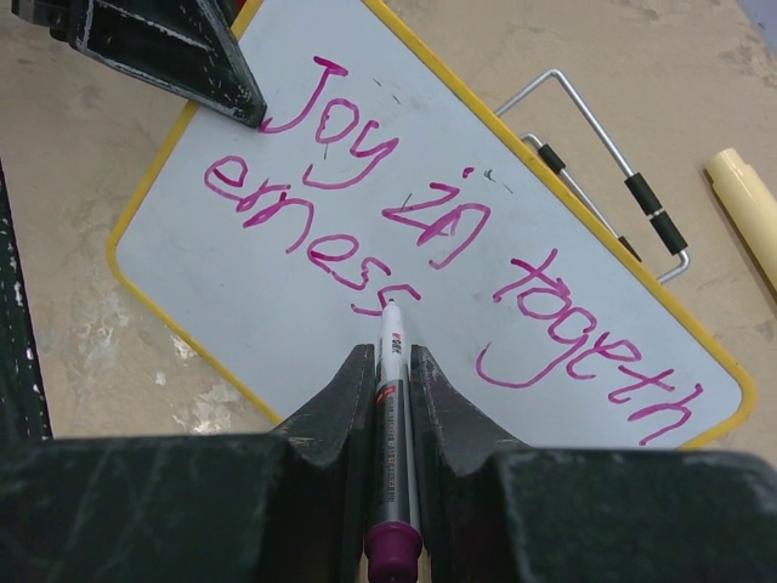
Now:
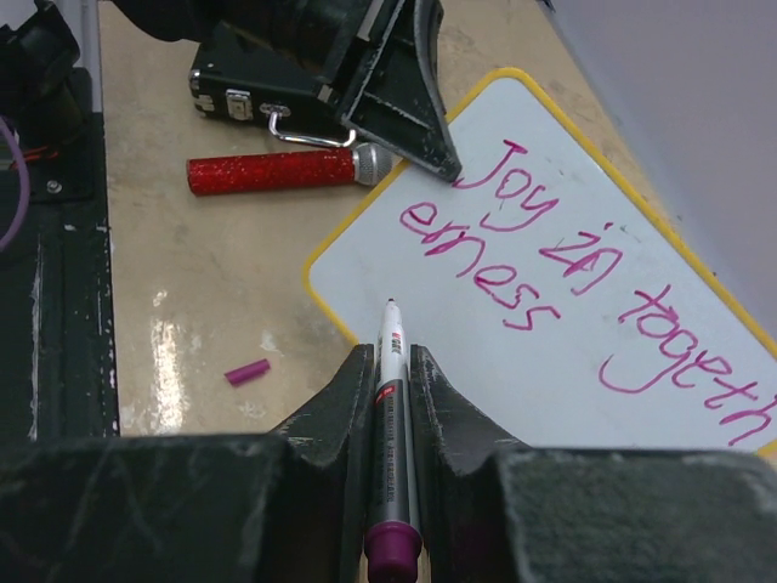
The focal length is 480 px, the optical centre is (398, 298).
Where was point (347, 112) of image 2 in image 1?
moved
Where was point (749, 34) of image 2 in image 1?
out of view
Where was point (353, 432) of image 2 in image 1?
on the gripper
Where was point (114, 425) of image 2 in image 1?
[29, 354]
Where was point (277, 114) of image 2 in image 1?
out of view
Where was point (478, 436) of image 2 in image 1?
on the gripper
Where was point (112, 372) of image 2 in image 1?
[17, 285]
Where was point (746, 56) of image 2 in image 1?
out of view
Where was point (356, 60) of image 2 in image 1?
out of view
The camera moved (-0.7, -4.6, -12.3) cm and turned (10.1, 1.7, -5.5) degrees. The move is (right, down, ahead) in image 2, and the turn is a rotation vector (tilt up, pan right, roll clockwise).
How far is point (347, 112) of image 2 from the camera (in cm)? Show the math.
Match in image 1: it moved, so can't triangulate
Depth by eye ≈ 30.4 cm
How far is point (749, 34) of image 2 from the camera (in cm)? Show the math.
Match in image 1: out of view, so can't triangulate
Depth by eye ≈ 55.3 cm
